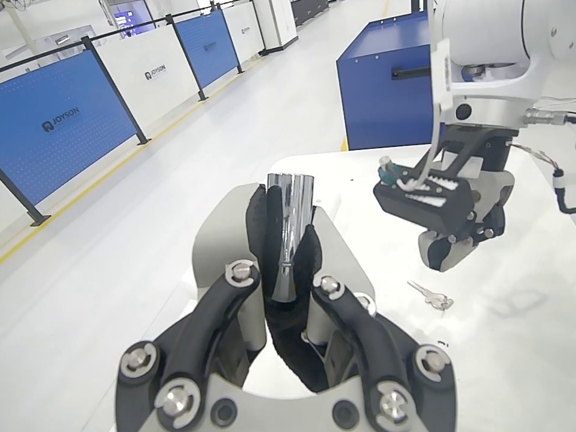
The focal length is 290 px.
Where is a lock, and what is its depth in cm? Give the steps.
Location: (293, 202)
Edges: (286, 302), (290, 173)
Size in the image = sqrt((290 - 286)**2 + (302 - 173)**2) = 129 px
Physical size ~ 5.0 cm
Depth = focal length * physical size / size in the image = 290 * 5.0 / 129 = 11.2 cm
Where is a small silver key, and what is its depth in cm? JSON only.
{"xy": [432, 298], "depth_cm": 38.1}
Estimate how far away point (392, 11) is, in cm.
544.3
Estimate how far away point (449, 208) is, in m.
0.194
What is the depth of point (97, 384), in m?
1.091
